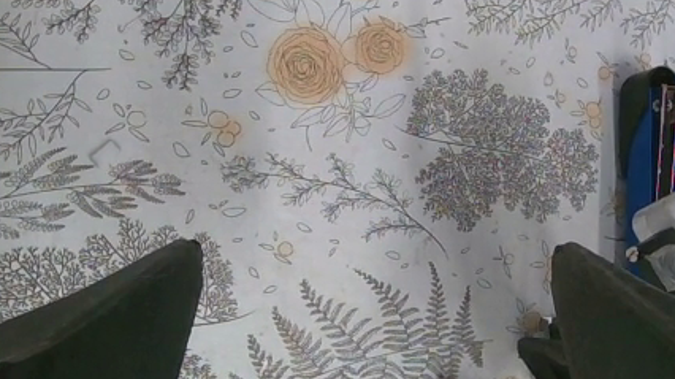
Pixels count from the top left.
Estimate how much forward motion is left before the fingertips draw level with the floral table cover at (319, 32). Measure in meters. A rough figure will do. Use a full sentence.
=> Along the gripper's pointing direction, the floral table cover at (319, 32) lies ahead of the fingertips by 0.17 m.
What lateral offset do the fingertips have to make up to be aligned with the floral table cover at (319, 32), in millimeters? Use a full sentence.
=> The TCP must translate sideways to align with the floral table cover at (319, 32), by 31 mm left.
